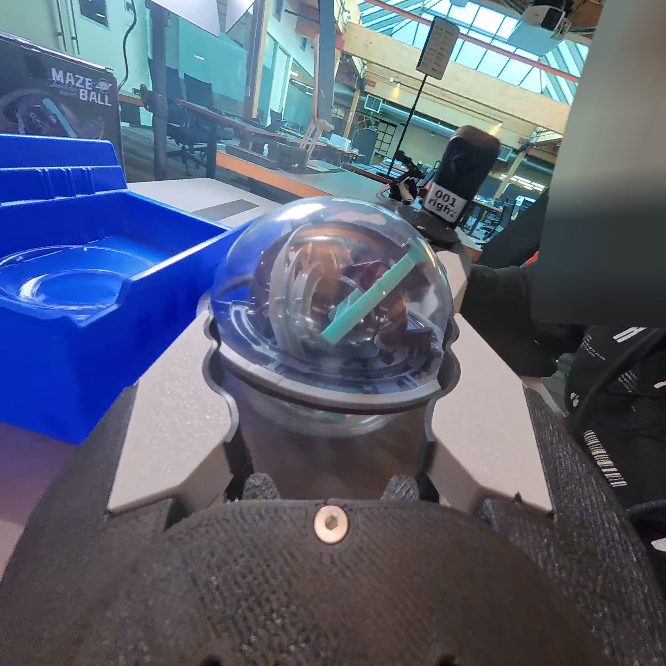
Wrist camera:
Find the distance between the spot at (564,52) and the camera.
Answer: 455.1 centimetres
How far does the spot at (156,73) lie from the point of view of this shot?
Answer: 56.2 centimetres
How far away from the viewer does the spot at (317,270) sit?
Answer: 13.1 centimetres
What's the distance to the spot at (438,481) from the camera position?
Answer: 7.1 centimetres
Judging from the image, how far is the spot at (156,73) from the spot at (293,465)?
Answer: 78.8 centimetres
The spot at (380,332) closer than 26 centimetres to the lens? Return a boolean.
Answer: true
